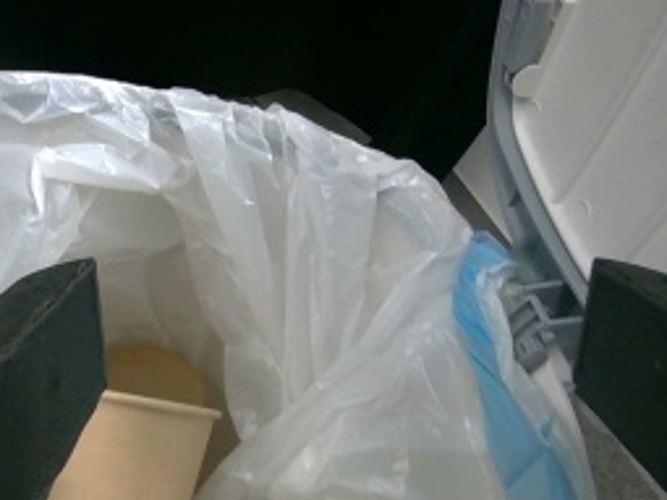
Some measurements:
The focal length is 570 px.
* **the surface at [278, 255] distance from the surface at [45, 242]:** 81 millimeters.
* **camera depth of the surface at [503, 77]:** 209 millimeters.
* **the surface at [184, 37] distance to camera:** 1310 millimeters.
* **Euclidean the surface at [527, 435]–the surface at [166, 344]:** 189 millimeters.
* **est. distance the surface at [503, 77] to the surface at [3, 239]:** 176 millimeters.
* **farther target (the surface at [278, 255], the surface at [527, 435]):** The surface at [278, 255].
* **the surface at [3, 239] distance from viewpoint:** 162 millimeters.
